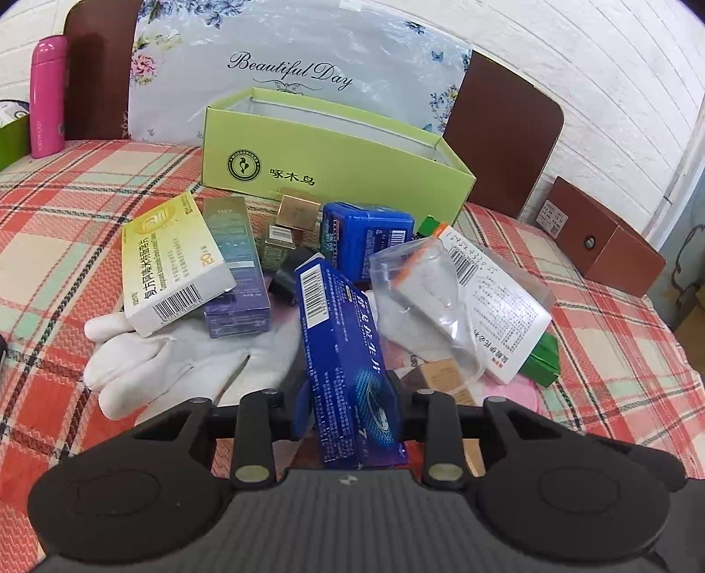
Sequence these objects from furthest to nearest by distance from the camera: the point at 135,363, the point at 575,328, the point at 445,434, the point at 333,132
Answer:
the point at 575,328
the point at 333,132
the point at 135,363
the point at 445,434

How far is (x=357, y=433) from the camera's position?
11.8 cm

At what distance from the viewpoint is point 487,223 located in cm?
45.1

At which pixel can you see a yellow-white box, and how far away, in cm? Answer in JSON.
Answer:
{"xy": [176, 260], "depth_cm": 17.2}

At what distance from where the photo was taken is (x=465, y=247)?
0.231 m

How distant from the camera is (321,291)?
0.523 feet

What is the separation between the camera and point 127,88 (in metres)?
0.328

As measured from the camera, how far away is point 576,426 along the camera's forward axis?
0.217 metres

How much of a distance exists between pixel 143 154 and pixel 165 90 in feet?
0.356

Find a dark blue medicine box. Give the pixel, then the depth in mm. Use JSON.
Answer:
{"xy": [344, 353], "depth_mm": 142}

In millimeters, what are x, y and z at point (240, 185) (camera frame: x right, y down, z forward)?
(-111, -116, 313)

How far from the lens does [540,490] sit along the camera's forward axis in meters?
0.047

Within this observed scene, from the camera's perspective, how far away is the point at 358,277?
0.788 ft

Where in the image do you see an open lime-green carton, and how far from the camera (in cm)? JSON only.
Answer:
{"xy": [335, 150], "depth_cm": 28.7}

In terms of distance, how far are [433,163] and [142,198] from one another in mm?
291

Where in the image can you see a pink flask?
(46,97)

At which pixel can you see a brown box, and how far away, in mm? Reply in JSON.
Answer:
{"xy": [604, 238], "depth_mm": 400}

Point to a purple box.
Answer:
[238, 273]

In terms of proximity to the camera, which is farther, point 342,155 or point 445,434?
point 342,155

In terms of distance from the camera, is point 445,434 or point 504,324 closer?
point 445,434

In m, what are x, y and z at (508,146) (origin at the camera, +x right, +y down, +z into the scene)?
(0.267, -0.252, 0.454)

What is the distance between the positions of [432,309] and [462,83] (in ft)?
1.257

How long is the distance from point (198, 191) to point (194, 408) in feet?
0.923
